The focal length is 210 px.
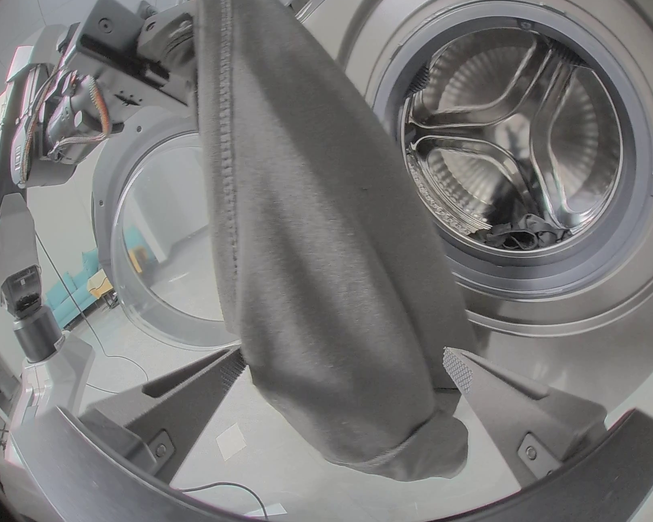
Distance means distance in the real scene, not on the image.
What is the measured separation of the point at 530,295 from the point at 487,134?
355 mm

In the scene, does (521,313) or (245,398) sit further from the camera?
(245,398)

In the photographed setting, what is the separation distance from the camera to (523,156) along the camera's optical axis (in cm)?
28.9

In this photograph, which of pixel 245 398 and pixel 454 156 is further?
pixel 245 398

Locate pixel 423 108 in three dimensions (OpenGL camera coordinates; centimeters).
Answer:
(23.7, 37.6, -40.6)

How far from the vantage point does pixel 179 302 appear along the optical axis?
0.319m

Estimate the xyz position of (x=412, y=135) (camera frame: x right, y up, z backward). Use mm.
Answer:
(202, 295, -419)

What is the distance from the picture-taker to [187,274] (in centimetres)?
30.6

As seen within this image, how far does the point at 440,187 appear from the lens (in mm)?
494

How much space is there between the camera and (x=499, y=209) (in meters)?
0.424

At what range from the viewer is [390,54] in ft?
0.524

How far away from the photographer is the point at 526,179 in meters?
0.307

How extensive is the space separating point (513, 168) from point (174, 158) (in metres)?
0.610

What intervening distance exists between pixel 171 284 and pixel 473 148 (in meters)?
0.659

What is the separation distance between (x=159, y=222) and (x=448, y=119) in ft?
1.976

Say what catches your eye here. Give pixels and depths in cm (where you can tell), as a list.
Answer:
- steel drum (517, 122): 25.8 cm
- hanging cloth (316, 218)

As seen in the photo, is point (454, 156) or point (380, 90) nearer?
point (380, 90)

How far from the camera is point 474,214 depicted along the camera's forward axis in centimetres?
46.8
